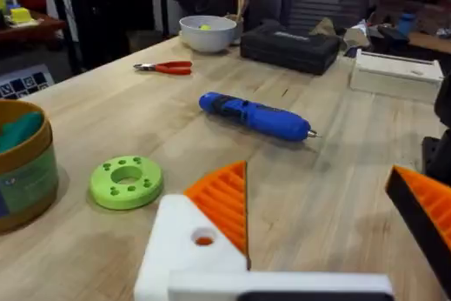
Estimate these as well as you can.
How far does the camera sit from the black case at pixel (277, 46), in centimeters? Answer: Around 78.4 centimeters.
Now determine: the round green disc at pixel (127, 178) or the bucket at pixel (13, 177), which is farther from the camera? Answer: The round green disc.
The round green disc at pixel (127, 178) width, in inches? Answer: Around 3.3 inches.
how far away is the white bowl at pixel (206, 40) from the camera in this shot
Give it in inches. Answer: Around 31.7 inches.
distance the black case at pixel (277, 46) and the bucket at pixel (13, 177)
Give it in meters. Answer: Around 0.639 meters.
